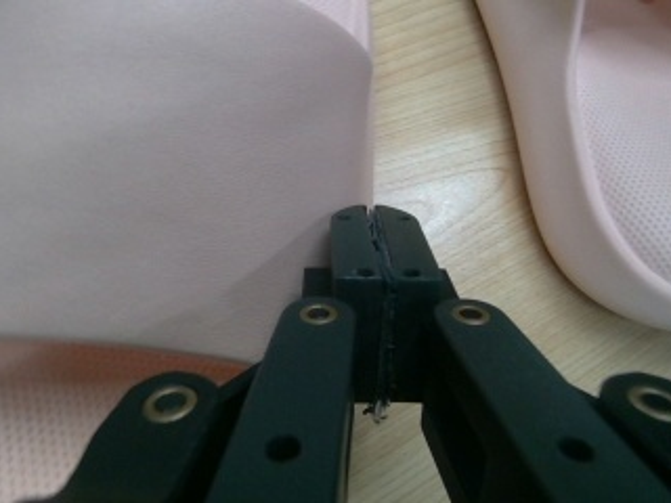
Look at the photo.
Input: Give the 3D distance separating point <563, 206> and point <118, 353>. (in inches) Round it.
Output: 6 in
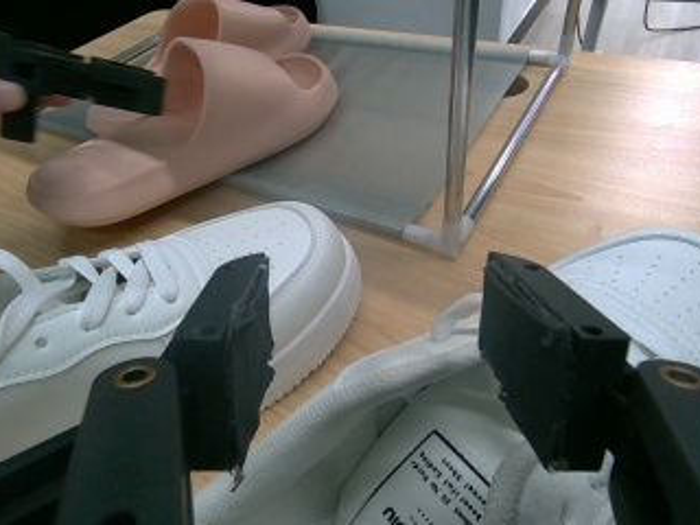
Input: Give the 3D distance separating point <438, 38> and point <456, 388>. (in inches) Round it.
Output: 17 in
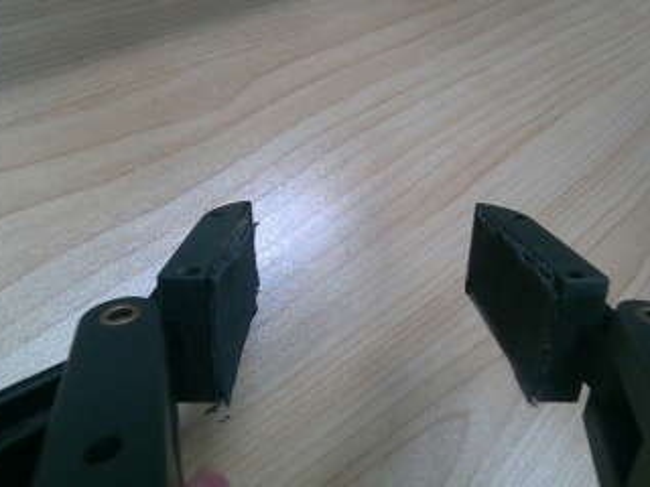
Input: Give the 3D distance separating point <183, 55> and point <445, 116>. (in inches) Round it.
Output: 4 in
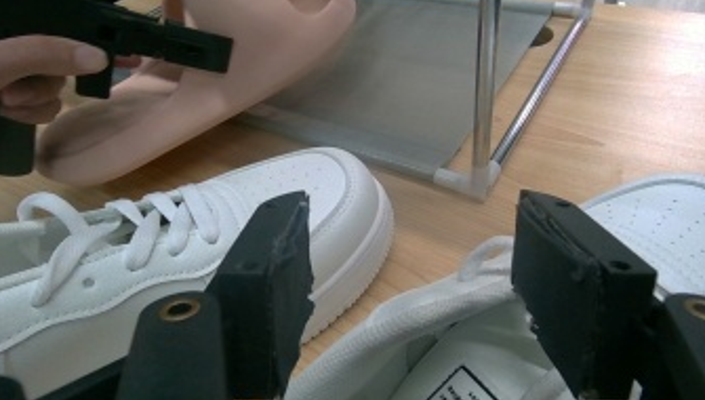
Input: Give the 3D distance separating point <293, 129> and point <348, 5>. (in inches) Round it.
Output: 4 in
